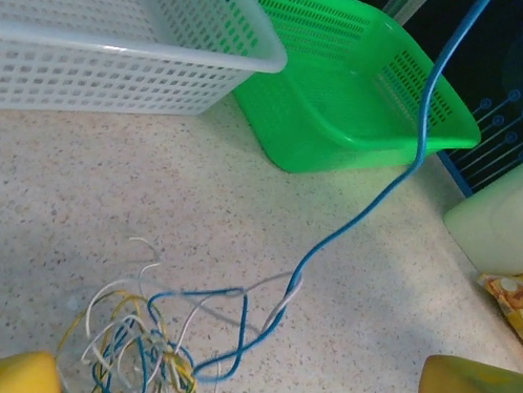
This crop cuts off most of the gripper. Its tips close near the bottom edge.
[request] How far is the white perforated plastic basket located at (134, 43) laterally from where the fingertips are? Measure in centimetres. Leave out the unit. Positive means right.
[reply] -7.0
[request] image from the wrist: is it up or down to get on the white perforated plastic basket
[reply] up
[request] What is the depth gap between the gripper fingertips and the white perforated plastic basket, along the approach direction only? Measure in centimetres. Leave out the unit.
[reply] 22.5
